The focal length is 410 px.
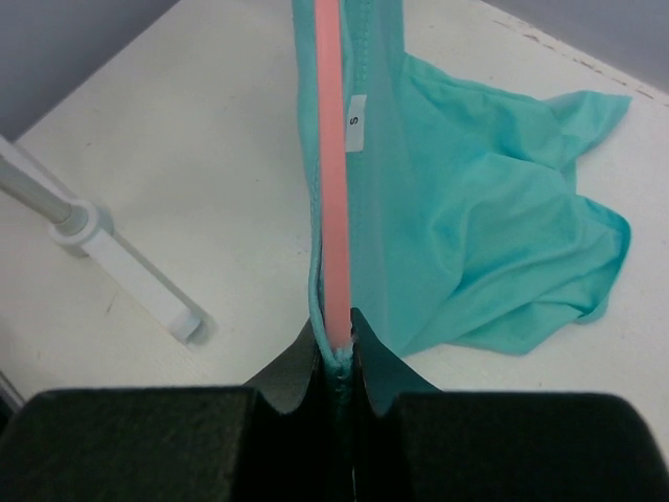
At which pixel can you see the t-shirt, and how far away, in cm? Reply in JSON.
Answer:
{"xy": [491, 229], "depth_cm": 39.0}

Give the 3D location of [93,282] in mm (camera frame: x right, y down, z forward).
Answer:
(-271, 27, 442)

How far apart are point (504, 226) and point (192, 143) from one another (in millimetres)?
365

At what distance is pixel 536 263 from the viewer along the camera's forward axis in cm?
38.0

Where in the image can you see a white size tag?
[354, 122]

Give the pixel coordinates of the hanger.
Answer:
(331,156)

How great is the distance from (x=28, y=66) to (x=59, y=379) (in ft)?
1.289

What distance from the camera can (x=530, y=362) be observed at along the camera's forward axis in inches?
15.26

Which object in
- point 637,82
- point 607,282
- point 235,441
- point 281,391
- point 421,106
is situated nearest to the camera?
point 235,441

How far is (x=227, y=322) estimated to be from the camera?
1.374 ft

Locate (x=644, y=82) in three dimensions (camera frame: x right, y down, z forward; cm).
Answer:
(35.7, -20.7, 48.0)

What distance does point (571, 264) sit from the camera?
38.3cm

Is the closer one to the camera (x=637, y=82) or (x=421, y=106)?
(x=421, y=106)

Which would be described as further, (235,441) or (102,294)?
(102,294)

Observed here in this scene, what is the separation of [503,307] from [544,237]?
0.080 meters

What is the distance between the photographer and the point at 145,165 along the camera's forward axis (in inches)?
19.13

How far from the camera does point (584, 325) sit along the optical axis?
39.5 centimetres

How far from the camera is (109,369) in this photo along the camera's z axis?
0.411m

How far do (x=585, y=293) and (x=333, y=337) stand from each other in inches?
14.19

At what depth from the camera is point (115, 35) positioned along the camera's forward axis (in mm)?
565
